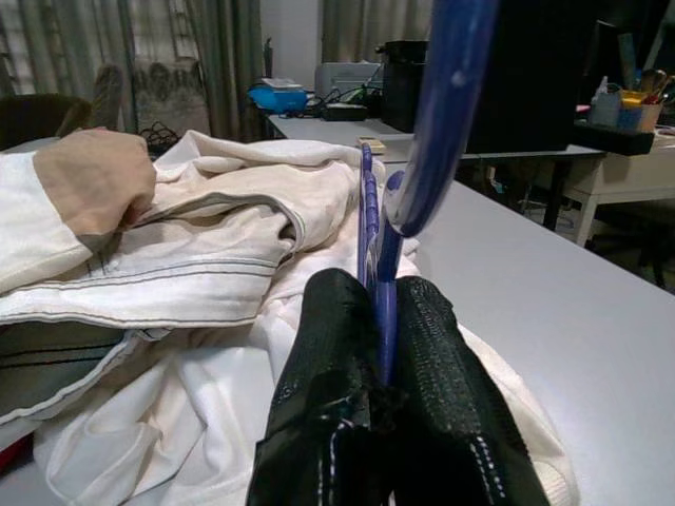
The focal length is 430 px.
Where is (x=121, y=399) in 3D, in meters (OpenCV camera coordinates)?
(-0.098, 0.065, 0.190)

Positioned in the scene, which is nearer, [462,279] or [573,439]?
[573,439]

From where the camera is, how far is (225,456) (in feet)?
0.607

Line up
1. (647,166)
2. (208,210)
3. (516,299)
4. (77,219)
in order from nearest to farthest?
1. (77,219)
2. (208,210)
3. (516,299)
4. (647,166)

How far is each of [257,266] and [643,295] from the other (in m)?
0.345

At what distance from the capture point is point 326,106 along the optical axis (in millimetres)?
1252

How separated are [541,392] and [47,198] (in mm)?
291

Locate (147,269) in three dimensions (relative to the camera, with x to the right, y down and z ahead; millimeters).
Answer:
(-94, 8, 208)

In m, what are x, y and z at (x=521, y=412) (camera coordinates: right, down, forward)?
(0.088, 0.077, 0.206)

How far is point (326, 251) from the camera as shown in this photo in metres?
0.303

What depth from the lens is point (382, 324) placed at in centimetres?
7.5

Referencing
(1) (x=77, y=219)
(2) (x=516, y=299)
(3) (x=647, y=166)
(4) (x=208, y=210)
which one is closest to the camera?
(1) (x=77, y=219)

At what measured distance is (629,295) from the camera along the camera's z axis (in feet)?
1.229

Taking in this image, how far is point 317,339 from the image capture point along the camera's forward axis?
6.8cm

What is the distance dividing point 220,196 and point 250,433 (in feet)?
0.472

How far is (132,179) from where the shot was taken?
0.231 meters

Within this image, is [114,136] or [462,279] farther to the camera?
[462,279]

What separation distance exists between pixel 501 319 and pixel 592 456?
0.400ft

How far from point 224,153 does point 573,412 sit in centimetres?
34.2

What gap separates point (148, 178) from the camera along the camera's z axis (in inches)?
9.50

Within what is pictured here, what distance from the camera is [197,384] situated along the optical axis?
0.206 meters

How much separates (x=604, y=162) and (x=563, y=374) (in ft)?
2.696
